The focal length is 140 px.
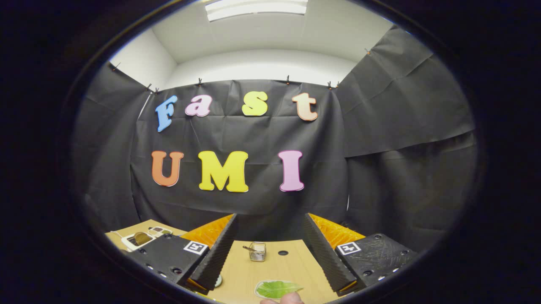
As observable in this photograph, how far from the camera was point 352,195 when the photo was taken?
79.1cm

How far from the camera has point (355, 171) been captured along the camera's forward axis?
31.19 inches

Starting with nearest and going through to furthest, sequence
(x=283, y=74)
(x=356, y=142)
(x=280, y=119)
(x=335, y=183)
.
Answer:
1. (x=356, y=142)
2. (x=335, y=183)
3. (x=280, y=119)
4. (x=283, y=74)

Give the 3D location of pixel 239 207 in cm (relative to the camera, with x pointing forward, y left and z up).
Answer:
(84.1, 23.5, -40.7)

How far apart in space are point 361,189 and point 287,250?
62.7cm

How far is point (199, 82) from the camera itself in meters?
0.960

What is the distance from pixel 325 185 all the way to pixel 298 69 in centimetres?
124.9

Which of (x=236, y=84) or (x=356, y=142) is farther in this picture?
(x=236, y=84)

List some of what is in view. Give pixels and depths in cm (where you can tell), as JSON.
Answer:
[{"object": "small white tray", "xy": [258, 291]}, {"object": "black booth wall", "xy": [236, 139], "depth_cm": 92.1}, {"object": "small wire basket", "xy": [257, 251]}, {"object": "toaster", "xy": [141, 239]}, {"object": "tabletop", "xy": [291, 266]}, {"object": "leafy greens", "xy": [277, 289]}]

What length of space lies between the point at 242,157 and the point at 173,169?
57.0 cm

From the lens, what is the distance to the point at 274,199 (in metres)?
0.865

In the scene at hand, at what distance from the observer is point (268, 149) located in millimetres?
930

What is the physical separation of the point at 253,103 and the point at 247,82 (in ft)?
0.876

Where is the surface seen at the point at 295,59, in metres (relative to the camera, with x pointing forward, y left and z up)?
(1.121, -0.233, 1.211)

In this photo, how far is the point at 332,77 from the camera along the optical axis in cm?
108.7

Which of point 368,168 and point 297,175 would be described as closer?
point 368,168

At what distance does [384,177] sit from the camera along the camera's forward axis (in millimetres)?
541

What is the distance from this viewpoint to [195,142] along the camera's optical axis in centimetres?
88.5
